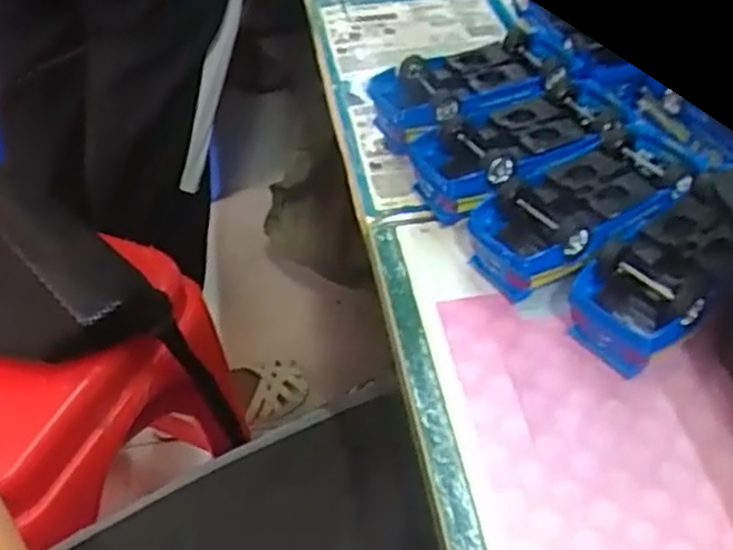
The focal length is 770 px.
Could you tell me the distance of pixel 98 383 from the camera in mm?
631

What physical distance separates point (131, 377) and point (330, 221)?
22.51 inches

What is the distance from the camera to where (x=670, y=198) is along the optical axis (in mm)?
422

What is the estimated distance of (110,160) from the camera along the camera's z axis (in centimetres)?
104.3

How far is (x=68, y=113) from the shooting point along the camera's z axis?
1.005m

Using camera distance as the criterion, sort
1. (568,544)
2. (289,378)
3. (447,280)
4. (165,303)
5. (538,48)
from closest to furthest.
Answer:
(568,544) → (447,280) → (538,48) → (165,303) → (289,378)

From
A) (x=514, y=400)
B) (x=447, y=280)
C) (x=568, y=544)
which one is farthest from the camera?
(x=447, y=280)

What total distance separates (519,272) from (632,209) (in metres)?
0.077

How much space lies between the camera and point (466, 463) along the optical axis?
339 millimetres

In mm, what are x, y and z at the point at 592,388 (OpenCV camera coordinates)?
(109, 54, 371)

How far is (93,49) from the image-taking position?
2.848 feet

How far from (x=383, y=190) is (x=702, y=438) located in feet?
0.748

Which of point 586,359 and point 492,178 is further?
point 492,178

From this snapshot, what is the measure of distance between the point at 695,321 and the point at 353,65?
0.353 metres

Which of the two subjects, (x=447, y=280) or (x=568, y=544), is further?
(x=447, y=280)

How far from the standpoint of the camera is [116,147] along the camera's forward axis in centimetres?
101.4

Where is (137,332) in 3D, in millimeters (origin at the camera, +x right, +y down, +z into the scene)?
(-189, 48, 640)

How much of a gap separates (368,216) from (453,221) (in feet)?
0.166

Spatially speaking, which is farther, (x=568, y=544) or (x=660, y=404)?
(x=660, y=404)

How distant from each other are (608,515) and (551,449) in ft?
0.117

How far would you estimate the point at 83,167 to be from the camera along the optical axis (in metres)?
1.083

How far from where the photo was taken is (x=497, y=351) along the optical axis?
15.12 inches

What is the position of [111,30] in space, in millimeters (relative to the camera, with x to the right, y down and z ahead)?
(-268, -256, 810)
